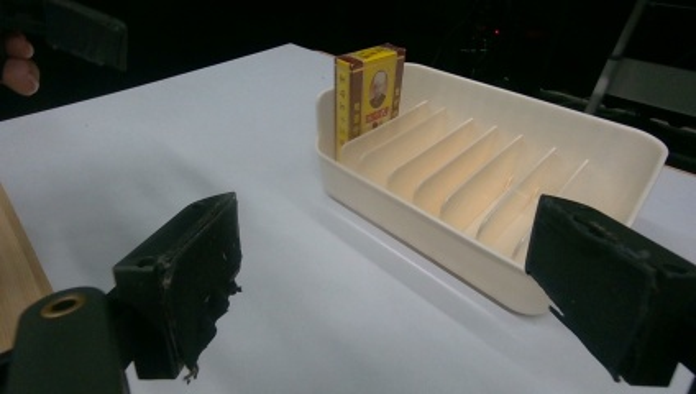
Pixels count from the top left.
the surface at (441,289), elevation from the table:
0 mm
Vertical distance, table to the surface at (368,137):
61 mm
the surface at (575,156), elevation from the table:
62 mm
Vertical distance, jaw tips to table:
142 mm
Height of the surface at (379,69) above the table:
116 mm
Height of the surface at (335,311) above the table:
0 mm
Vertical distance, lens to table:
218 mm
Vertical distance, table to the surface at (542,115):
83 mm
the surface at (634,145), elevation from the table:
84 mm
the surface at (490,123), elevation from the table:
63 mm
